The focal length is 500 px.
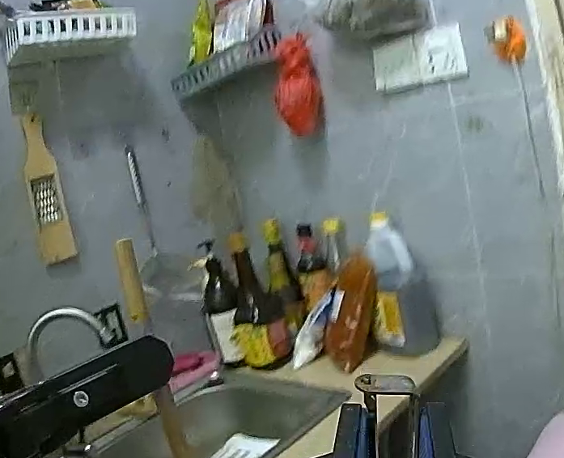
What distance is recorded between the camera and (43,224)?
0.870 meters

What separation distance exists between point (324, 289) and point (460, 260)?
0.918 feet

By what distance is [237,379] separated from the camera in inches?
37.06

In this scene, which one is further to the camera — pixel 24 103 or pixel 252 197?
pixel 252 197

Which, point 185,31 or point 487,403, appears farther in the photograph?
point 185,31

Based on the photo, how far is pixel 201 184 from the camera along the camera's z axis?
1124 mm

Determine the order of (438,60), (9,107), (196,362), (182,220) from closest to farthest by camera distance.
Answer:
1. (438,60)
2. (9,107)
3. (196,362)
4. (182,220)

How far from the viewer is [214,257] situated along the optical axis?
100.8 centimetres

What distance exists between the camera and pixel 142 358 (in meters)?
0.163

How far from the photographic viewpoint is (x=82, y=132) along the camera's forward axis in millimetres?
943

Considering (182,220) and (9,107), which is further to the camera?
(182,220)

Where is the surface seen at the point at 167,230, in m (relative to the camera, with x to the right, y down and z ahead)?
(-0.249, -0.001, 1.068)

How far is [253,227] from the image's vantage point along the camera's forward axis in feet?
3.808

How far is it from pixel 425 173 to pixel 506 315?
0.932 ft

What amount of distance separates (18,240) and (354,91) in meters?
0.678

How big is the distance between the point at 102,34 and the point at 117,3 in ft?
0.667

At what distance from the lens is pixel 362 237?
3.151 ft

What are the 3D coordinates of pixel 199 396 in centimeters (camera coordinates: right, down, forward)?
(-16.9, 31.9, 92.6)

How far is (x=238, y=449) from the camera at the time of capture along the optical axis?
834 millimetres

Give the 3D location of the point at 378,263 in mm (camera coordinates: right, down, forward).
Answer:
(165, 59, 842)

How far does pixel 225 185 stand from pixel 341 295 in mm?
433

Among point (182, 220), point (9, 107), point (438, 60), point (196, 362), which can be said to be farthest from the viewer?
point (182, 220)

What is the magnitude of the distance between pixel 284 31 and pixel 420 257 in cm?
53.7
